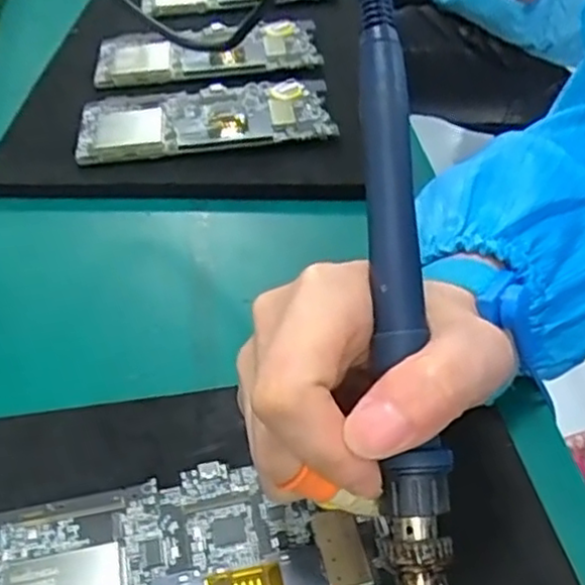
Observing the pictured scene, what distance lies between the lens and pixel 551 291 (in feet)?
0.919

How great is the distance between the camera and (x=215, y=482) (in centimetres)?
25.1

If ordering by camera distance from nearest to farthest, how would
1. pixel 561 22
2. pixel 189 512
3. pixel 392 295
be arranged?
pixel 392 295
pixel 189 512
pixel 561 22

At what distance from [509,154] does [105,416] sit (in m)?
0.206

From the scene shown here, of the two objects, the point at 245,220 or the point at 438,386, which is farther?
the point at 245,220

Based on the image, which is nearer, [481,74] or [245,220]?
[245,220]

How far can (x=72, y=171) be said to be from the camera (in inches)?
16.48

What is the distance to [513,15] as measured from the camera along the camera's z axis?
2.950 ft

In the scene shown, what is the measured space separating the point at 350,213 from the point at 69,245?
0.528 feet

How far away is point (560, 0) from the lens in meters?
0.896

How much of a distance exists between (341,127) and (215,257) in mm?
112

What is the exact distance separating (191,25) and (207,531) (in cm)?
42.1

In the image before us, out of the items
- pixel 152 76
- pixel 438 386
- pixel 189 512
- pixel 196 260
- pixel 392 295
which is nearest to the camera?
pixel 438 386

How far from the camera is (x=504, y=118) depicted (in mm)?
1010

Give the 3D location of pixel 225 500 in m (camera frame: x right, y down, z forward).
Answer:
(-0.024, 0.076, 0.246)

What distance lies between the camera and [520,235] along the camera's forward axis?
0.284 m

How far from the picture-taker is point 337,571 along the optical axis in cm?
22.1

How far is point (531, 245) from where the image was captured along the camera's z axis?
0.922ft

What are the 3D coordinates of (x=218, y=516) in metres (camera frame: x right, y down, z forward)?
(-0.027, 0.080, 0.241)

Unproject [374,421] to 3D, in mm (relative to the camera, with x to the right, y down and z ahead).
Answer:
(21, 33, 177)

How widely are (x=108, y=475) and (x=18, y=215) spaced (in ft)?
0.672

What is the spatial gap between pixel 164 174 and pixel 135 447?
19.2 cm

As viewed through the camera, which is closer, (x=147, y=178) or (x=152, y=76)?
(x=147, y=178)
